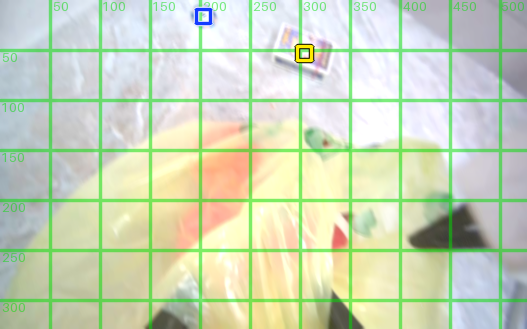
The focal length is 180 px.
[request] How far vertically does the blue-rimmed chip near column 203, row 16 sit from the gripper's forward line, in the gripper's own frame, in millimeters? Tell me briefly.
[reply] Approximately 161 mm up.
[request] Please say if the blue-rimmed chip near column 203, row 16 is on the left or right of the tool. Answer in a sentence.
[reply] That's left.
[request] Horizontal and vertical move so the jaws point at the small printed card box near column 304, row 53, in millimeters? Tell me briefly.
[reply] Just 75 mm to the right and 113 mm up.
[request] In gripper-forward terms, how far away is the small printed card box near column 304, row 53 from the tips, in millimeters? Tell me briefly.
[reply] Close to 271 mm.
